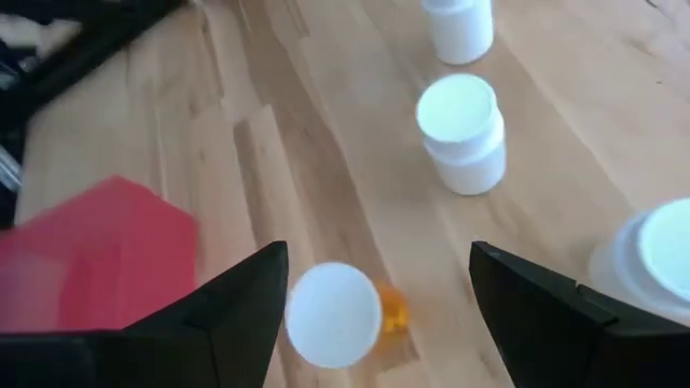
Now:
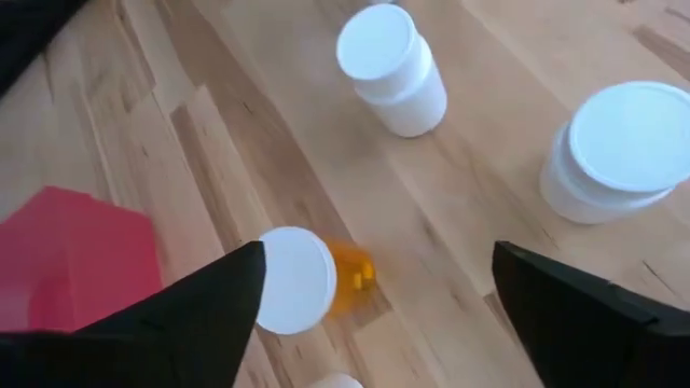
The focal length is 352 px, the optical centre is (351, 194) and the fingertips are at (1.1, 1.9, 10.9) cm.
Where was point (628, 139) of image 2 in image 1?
out of view
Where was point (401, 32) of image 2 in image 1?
[481, 107]
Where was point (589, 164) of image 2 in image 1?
[661, 273]
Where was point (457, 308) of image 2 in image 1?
[484, 372]
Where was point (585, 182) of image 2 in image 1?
[651, 287]
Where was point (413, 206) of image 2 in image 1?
[454, 259]
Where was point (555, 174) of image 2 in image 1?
[614, 267]
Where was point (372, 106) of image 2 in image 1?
[436, 161]
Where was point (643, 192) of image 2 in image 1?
out of view
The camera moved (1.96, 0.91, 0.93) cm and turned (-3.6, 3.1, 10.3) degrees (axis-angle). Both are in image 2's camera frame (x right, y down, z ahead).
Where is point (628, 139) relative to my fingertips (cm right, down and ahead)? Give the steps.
Match in image 1: out of view, so can't triangulate
Depth by eye ≈ 10.6 cm
Right of the camera ≈ 8.5 cm
Down from the camera ≈ -1.7 cm
From the fingertips = (right, down, depth) − fingertips = (8.5, -1.7, 10.6) − (1.1, 1.9, 10.9) = (7.4, -3.6, -0.3) cm
Would the fingertips close on that exact spot? no
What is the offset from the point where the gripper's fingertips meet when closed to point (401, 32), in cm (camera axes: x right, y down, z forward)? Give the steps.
Match in image 1: (481, 107)
Lens distortion: small
Without the rotation = (481, 107) rotated by (3.6, -3.1, -10.3) degrees = (443, 65)
Shift in x = 443 − 401 = 42 px
Pixels from centre = 443 − 351 = 92 px
Depth = (focal length × move right − pixels from centre × move ahead) ÷ shift = (352 × 1.96 − 92 × 0.93) ÷ 42 = (689.92 − 85.56) ÷ 42 = 604.36 ÷ 42 = 14.4 cm
Right of the camera = (x − centre x) × depth ÷ focal length = (401 − 351) × 14.4 ÷ 352 = 2.0 cm
Down from the camera = (y − centre y) × depth ÷ focal length = (32 − 194) × 14.4 ÷ 352 = -6.6 cm
From the fingertips = (right, down, depth) − fingertips = (2.0, -6.6, 14.4) − (1.1, 1.9, 10.9) = (0.9, -8.5, 3.5) cm
Would the fingertips close on that exact spot? no
